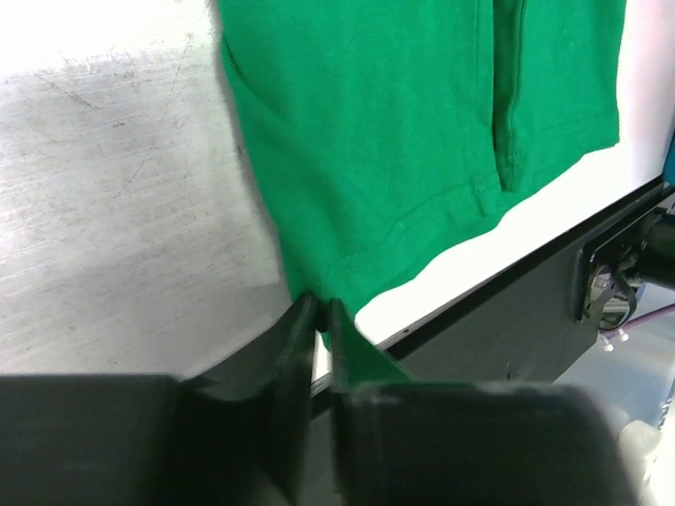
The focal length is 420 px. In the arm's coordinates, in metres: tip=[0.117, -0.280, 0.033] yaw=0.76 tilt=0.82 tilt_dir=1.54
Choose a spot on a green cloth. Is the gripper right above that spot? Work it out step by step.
Green cloth: pixel (373, 102)
Spot straight below the gripper: (296, 289)
Gap right in the picture ≈ 0.031 m
Gap up in the picture ≈ 0.069 m
Picture right, in the arm's axes = (cos(yaw), sin(yaw)) = (cos(0.76), sin(0.76)) = (0.725, 0.689)
Picture up, in the arm's axes = (-sin(yaw), cos(yaw)) = (-0.689, 0.725)
Move = gap right * picture right + gap up * picture up = 0.031 * (0.725, 0.689) + 0.069 * (-0.689, 0.725) = (-0.025, 0.071) m
Target = tip + move = (0.117, -0.280) + (-0.025, 0.071) = (0.092, -0.209) m
Length of the move = sqrt((-0.025)^2 + 0.071^2) = 0.075 m
Lined up (within 0.02 m)? 0.075 >= 0.02, so no
